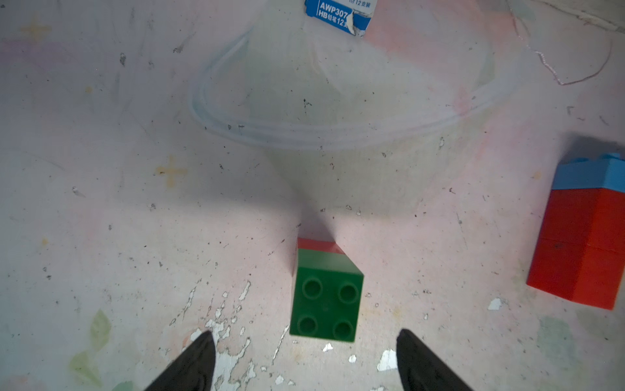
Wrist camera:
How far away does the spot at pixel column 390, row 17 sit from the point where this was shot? 6.7 inches.
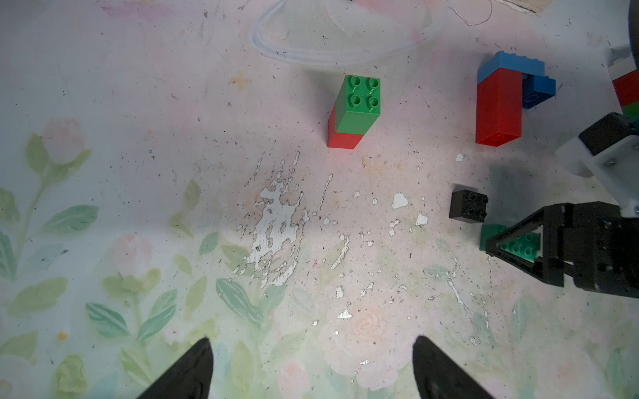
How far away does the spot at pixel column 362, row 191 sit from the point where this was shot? 10.6 inches.
